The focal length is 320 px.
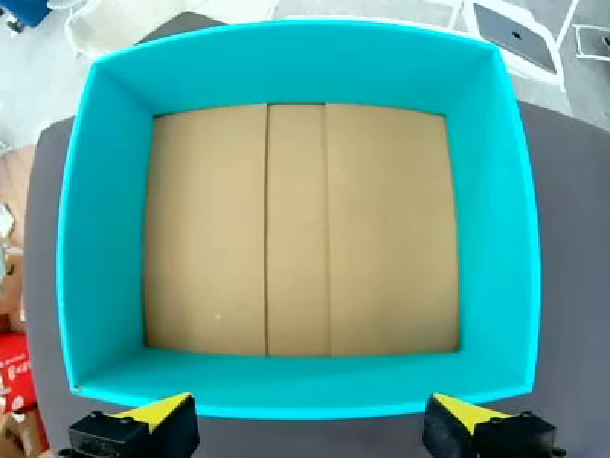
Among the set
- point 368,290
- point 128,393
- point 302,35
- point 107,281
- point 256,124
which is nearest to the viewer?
point 128,393

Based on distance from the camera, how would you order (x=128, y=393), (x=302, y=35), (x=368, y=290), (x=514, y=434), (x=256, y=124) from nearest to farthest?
(x=514, y=434) < (x=128, y=393) < (x=302, y=35) < (x=368, y=290) < (x=256, y=124)

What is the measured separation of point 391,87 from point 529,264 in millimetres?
225

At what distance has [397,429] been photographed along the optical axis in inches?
12.08

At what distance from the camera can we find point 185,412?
89mm

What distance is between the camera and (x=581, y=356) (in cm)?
31.1

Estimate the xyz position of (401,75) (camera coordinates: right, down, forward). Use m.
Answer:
(0.095, -0.158, 0.291)

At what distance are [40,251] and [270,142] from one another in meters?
0.358

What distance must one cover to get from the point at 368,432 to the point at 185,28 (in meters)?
1.142

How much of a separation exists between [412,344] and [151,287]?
0.967 feet

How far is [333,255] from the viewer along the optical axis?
331 mm

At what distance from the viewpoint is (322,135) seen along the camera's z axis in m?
0.350

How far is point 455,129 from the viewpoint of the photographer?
0.329 m

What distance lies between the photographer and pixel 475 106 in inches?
10.87

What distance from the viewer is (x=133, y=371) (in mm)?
242

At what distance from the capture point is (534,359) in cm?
18.5

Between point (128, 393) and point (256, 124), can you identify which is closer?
point (128, 393)

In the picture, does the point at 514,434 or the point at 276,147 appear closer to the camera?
the point at 514,434

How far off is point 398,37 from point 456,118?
133 millimetres

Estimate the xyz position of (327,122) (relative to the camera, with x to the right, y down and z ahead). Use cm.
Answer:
(2.4, -12.1, 35.2)

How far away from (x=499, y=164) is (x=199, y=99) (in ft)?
1.035

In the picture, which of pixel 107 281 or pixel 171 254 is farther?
pixel 171 254

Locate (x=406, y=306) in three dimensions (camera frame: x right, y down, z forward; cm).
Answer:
(10.7, 7.9, 32.0)
